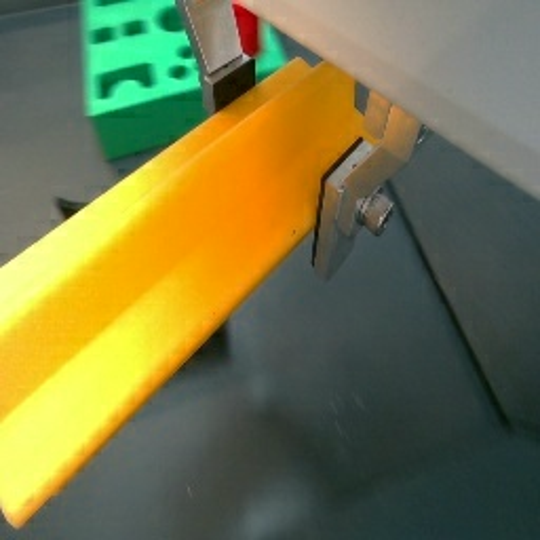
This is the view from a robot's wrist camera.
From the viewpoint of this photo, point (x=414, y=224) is 0.344 meters away.
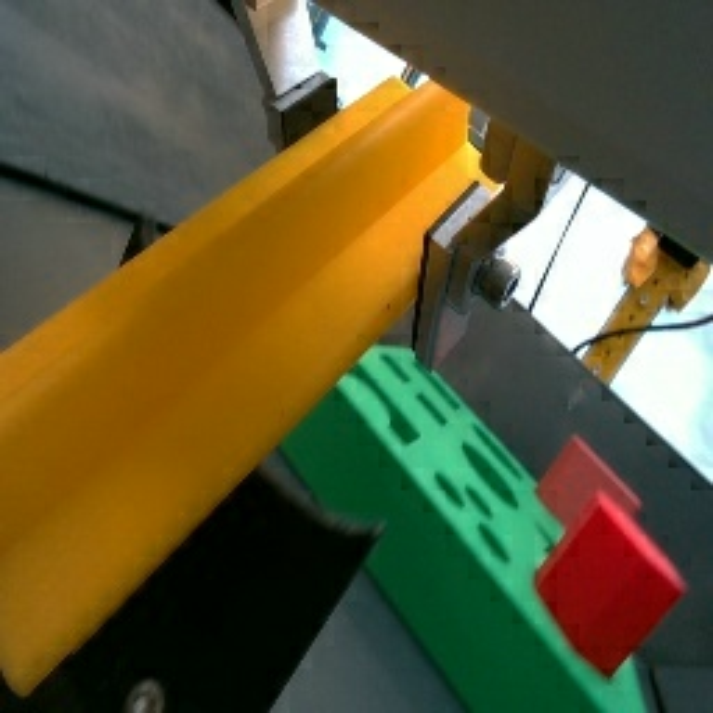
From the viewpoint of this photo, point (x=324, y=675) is 0.177 meters away.
